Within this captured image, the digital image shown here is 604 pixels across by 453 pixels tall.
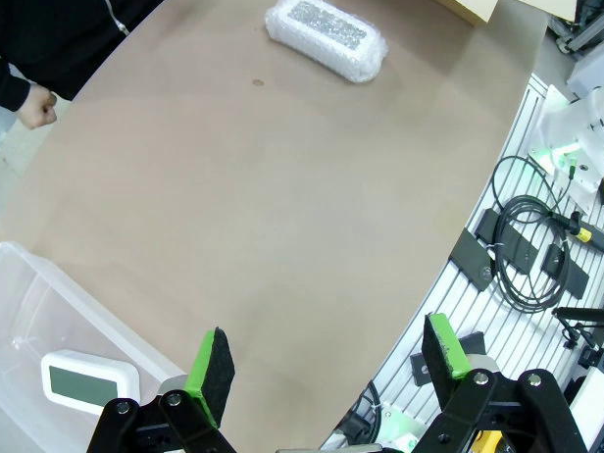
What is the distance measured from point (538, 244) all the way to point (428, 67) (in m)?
0.435

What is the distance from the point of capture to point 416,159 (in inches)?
18.78

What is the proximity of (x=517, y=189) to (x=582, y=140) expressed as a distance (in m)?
0.188

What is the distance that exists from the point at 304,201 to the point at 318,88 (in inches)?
6.53

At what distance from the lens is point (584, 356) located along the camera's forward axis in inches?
23.20

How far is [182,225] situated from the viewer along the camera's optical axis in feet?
1.454

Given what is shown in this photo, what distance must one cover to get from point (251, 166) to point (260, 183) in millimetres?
27

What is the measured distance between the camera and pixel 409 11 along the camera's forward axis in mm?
511

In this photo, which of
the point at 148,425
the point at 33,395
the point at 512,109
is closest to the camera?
the point at 148,425

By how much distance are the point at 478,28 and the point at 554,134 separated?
296 mm

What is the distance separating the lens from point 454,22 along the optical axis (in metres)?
0.516

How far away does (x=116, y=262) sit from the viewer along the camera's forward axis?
43.0 centimetres

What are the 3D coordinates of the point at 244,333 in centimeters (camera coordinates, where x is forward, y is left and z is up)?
(43.3, 7.3, -13.6)

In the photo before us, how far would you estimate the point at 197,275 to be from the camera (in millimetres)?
437

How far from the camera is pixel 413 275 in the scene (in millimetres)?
458

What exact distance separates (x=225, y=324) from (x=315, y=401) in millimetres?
157

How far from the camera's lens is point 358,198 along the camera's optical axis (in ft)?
1.523

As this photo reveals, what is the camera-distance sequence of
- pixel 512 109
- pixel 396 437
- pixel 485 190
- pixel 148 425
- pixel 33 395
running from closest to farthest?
pixel 148 425, pixel 33 395, pixel 512 109, pixel 396 437, pixel 485 190

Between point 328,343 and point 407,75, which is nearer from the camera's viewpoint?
point 328,343

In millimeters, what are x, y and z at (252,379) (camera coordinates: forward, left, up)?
(427, 64, -198)

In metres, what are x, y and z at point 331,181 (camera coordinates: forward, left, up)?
(0.464, -0.039, 0.059)

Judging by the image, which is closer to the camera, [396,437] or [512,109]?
[512,109]

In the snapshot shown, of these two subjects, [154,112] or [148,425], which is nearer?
[148,425]
